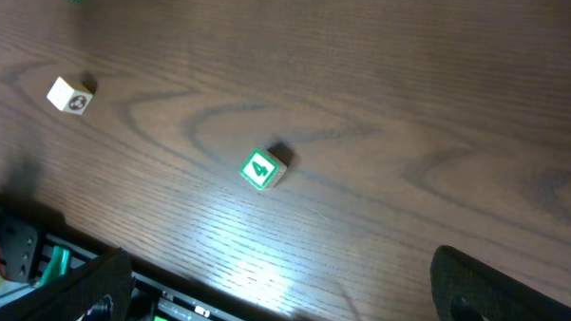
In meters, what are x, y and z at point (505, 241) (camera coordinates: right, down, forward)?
(0.182, 0.067, 0.258)

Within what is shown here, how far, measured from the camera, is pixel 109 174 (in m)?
0.363

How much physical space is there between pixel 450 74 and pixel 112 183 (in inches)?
14.88

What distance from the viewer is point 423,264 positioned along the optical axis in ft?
0.895

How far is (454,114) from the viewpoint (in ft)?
0.892

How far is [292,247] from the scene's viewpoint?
30.3cm

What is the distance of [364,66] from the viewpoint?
29.3 cm

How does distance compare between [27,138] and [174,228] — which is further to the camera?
[27,138]

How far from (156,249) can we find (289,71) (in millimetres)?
243

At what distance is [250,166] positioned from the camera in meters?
0.286

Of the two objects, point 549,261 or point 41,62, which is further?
point 41,62

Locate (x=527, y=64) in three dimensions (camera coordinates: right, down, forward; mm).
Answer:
(202, -80, 259)

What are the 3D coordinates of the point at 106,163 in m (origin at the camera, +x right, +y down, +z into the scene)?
(-0.216, 0.004, 0.365)

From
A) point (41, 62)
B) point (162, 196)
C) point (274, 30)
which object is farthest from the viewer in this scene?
point (41, 62)

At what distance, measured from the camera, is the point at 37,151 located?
39.5 centimetres

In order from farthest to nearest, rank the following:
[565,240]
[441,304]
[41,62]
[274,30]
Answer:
[41,62] → [274,30] → [565,240] → [441,304]

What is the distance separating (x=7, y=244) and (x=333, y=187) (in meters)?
0.391

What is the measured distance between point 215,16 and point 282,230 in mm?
242

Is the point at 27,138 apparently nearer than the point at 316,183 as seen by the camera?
No

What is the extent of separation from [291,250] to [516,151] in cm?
21.4

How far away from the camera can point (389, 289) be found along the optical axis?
279mm

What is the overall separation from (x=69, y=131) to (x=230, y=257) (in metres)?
0.265

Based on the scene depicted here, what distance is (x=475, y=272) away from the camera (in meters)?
0.076
